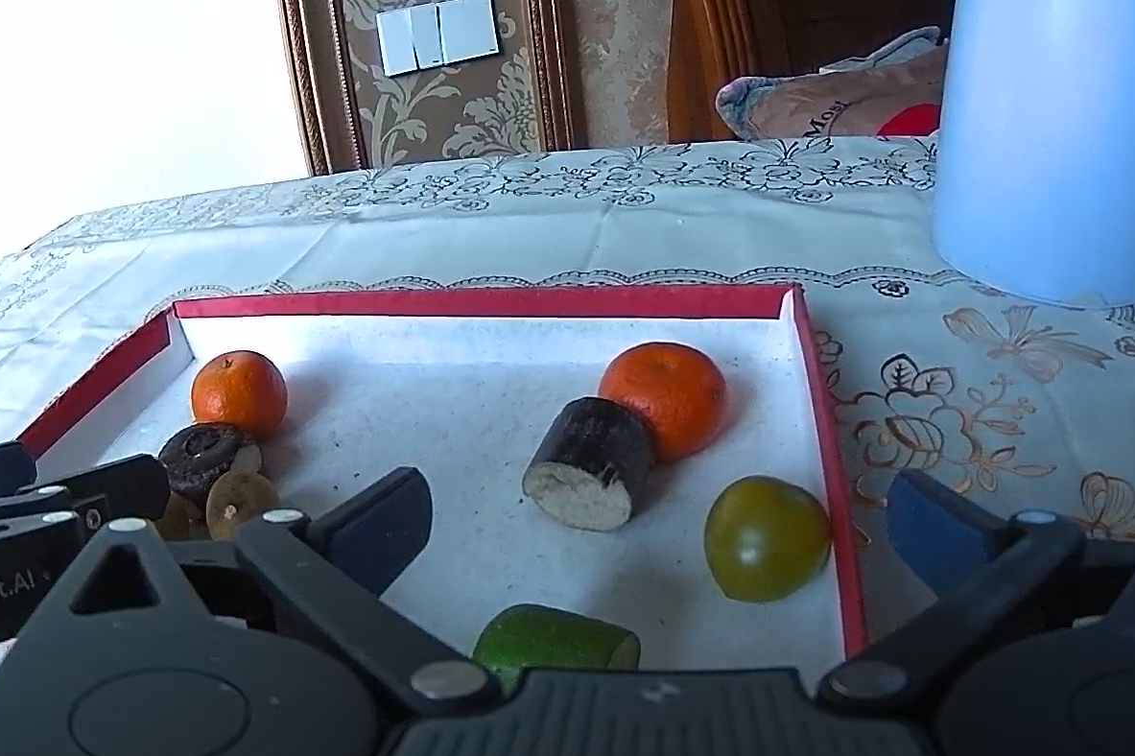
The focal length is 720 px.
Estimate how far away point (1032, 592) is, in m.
0.069
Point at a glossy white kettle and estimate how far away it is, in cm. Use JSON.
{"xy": [1072, 145], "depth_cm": 29.8}
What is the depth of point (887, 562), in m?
0.196
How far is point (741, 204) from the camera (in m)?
0.462
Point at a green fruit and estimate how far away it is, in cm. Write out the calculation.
Position in the image: (768, 531)
Edges: (704, 538), (830, 538)
Apparent size = 830 - 704 = 126 px
Actual size ≈ 3.3 cm
Depth = focal length * actual size / apparent size = 720 * 3.3 / 126 = 18.9 cm
